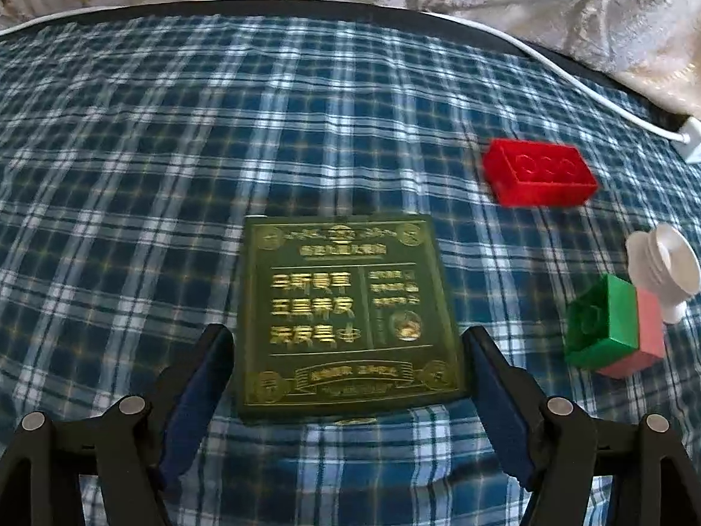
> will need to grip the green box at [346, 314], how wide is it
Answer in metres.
approximately 0.064 m
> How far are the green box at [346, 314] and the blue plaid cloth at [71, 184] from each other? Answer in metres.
approximately 0.157 m
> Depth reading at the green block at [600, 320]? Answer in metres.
approximately 0.122 m
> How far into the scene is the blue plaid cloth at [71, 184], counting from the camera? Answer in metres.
approximately 0.154 m
